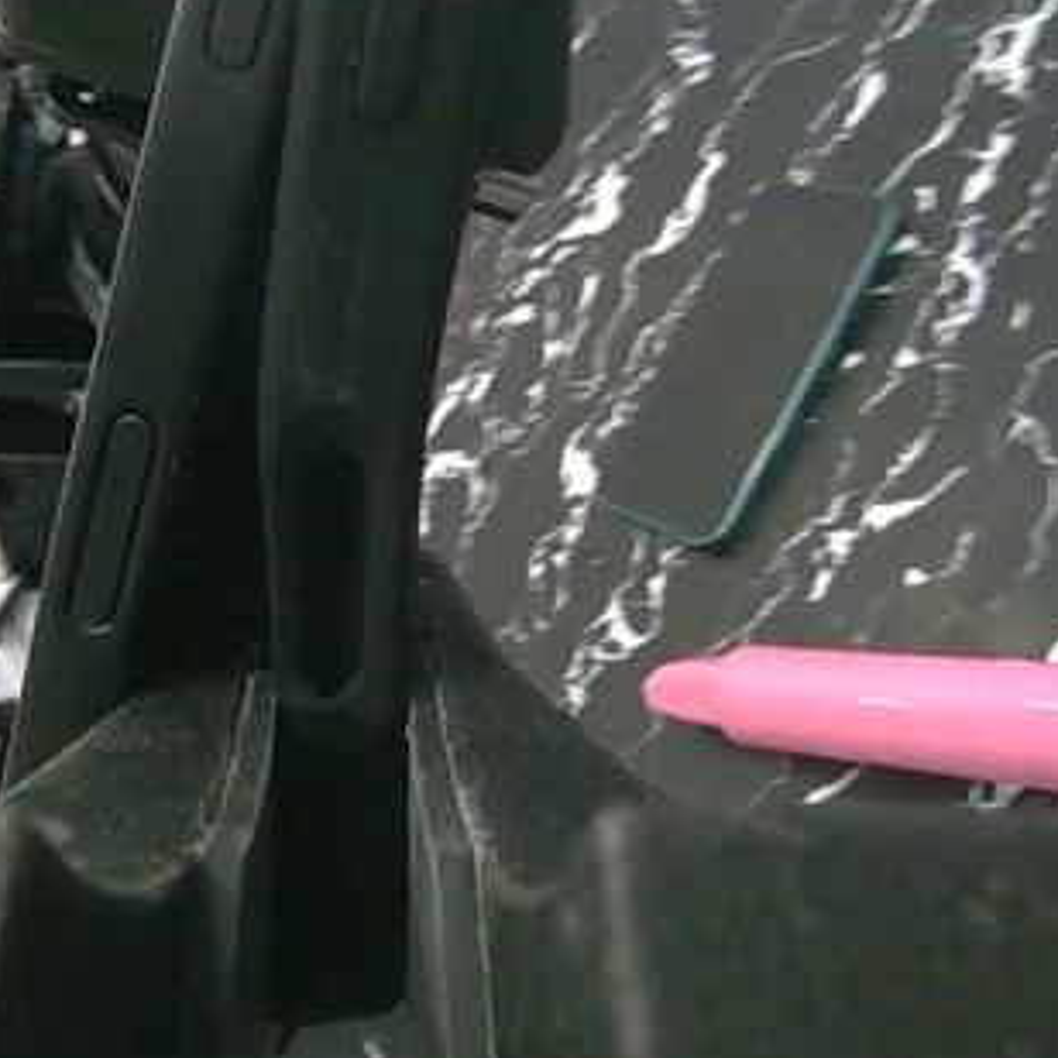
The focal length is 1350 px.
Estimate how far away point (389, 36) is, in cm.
8.8
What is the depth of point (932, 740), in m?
0.37
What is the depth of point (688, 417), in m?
0.52
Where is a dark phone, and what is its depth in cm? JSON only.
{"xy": [757, 341], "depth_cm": 51.5}
